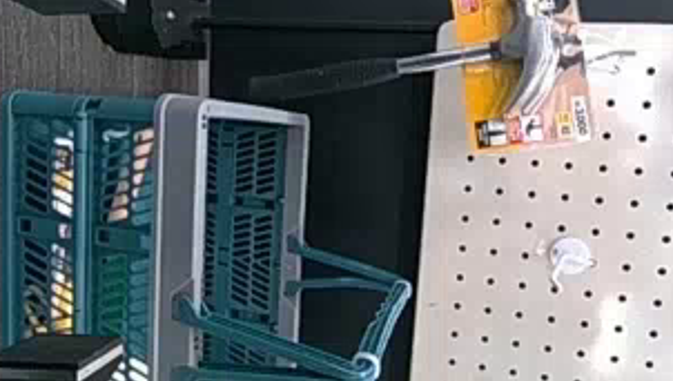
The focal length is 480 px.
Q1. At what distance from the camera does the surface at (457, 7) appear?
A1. About 0.387 m.

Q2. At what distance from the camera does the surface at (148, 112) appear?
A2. About 0.311 m.

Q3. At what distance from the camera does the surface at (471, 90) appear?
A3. About 0.360 m.

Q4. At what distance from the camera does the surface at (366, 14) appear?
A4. About 0.524 m.

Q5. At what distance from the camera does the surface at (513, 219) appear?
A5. About 0.463 m.

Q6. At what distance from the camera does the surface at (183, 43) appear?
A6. About 0.534 m.

